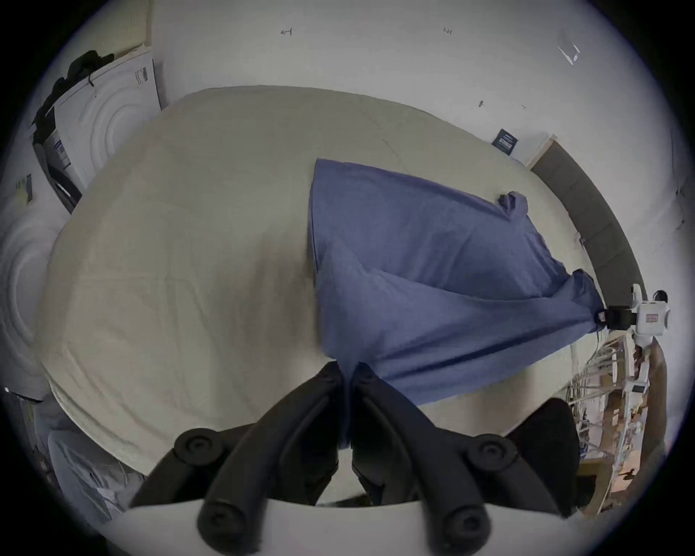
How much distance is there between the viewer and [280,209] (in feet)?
0.874

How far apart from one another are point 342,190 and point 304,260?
5.36 inches

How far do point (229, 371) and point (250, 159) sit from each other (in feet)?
1.110

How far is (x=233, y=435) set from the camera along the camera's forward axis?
5.3 centimetres

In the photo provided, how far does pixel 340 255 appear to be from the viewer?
0.243m

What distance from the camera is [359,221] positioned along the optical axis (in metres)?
0.282

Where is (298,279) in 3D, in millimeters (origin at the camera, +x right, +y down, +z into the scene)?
(-56, 0, 232)

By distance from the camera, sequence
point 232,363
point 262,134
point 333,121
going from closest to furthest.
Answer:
point 232,363 → point 262,134 → point 333,121

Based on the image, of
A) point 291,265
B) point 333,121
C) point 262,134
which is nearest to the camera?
point 291,265

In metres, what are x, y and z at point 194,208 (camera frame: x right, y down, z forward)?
(-0.227, -0.105, 0.239)

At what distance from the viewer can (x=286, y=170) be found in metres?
0.303

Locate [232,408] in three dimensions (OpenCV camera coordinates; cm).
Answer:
(-11.8, 13.2, 16.1)

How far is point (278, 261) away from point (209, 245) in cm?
9.8

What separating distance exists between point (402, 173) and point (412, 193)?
5.4cm

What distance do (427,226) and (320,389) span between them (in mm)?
300

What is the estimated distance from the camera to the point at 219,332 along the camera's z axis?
0.189 metres

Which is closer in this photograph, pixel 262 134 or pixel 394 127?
pixel 262 134

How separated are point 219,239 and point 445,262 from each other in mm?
321

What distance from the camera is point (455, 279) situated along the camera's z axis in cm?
29.2

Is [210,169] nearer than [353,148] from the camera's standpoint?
Yes

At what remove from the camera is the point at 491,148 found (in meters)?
0.758

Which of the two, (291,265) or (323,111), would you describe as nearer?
(291,265)

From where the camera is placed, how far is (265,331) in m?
0.201
